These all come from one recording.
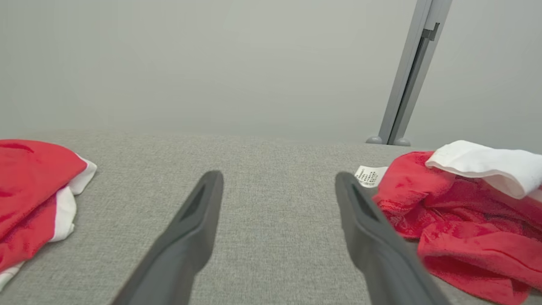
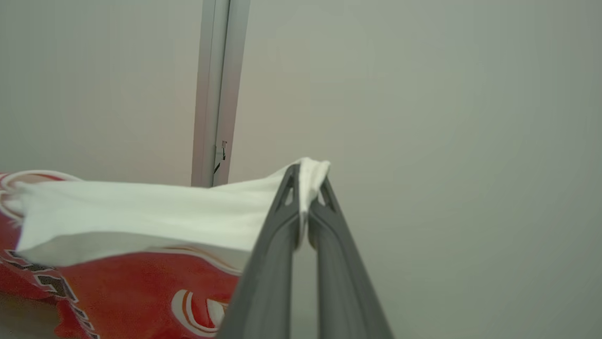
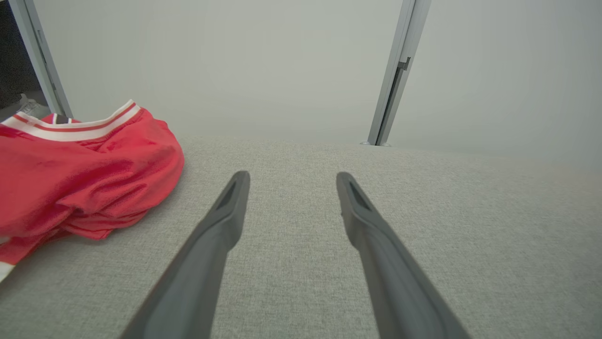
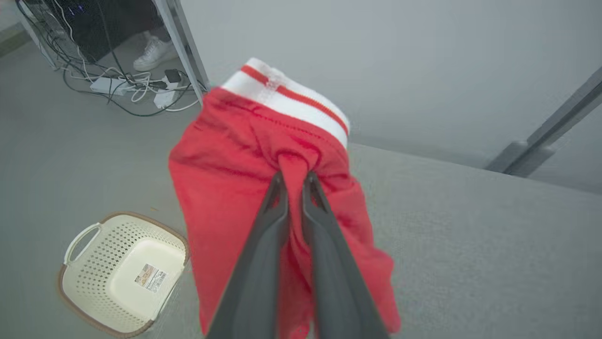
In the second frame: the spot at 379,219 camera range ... 0.480 meters
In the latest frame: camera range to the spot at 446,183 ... 0.348 meters
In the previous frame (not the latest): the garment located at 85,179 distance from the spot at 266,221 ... 0.163 meters
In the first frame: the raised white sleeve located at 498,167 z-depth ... 0.208 meters
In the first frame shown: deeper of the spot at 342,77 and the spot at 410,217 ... the spot at 342,77
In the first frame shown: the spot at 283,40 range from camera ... 0.615 meters
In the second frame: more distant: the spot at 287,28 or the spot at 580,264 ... the spot at 580,264
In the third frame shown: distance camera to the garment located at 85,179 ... 0.186 meters
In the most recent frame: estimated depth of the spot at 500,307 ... 0.250 meters
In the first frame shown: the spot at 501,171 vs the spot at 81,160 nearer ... the spot at 501,171
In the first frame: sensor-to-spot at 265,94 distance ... 0.671 meters
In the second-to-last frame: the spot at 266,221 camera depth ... 0.244 meters
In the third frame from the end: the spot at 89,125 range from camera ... 0.454 meters
